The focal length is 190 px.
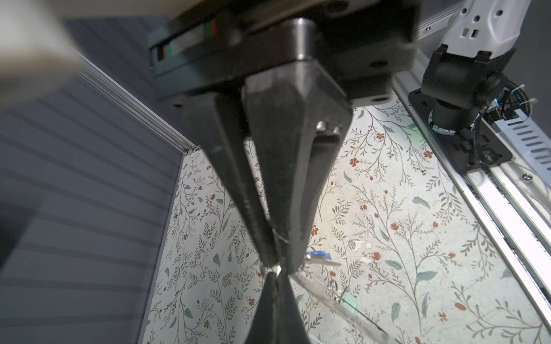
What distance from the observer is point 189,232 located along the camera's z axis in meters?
0.55

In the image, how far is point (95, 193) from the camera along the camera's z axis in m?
0.49

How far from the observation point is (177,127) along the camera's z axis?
2.433ft

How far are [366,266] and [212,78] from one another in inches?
14.16

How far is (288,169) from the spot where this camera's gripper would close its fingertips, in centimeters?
6.0

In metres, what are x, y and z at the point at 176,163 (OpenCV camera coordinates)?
(-0.389, -0.033, 0.756)

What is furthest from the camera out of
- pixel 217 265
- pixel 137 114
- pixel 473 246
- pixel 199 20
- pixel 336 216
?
pixel 137 114

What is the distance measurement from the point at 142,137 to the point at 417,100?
2.592ft

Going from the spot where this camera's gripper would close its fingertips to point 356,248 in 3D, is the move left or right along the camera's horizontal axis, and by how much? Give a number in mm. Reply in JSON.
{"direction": "right", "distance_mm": 144}

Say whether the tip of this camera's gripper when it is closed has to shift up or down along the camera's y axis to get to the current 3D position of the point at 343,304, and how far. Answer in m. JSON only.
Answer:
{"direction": "down", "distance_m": 0.152}

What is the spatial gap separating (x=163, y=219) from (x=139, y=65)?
440 mm

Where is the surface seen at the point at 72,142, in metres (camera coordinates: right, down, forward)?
(-0.503, -0.068, 0.476)

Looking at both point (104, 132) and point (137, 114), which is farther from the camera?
point (137, 114)

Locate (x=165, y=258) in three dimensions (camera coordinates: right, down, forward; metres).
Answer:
(-0.312, 0.229, 0.546)

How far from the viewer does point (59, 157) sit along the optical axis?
1.467 feet

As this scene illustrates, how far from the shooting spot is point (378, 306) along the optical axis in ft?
0.97

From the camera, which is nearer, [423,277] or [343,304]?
[423,277]

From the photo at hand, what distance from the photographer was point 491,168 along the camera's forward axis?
0.31 meters

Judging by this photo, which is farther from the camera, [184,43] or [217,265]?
[217,265]

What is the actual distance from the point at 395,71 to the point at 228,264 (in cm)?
46.6

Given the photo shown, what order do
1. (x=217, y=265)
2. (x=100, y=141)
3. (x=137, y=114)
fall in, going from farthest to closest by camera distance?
(x=137, y=114), (x=100, y=141), (x=217, y=265)

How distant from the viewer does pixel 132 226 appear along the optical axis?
549 millimetres

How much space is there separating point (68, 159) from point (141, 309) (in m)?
0.40

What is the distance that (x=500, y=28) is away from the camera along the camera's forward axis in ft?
0.72

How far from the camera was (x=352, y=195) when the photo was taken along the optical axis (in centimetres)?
38.9

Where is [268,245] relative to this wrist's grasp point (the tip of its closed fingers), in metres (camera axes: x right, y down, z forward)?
(-0.003, -0.017, 0.001)

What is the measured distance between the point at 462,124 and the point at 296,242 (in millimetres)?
406
